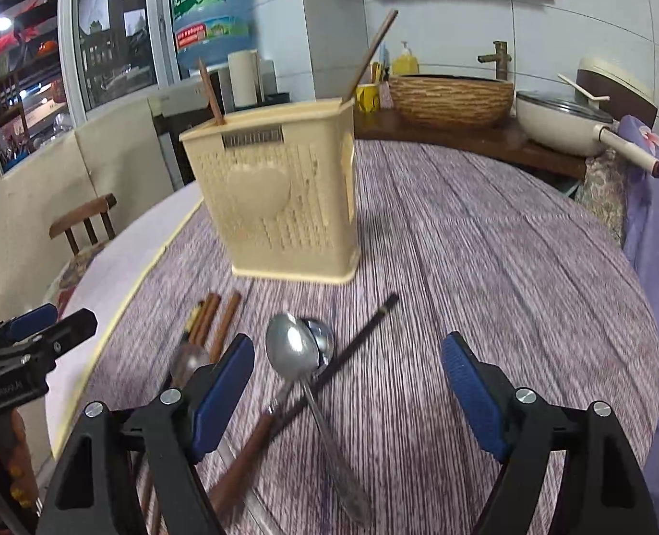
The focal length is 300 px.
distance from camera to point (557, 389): 151 mm
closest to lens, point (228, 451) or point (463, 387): Point (463, 387)
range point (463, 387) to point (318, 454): 115 mm
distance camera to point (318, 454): 157 mm
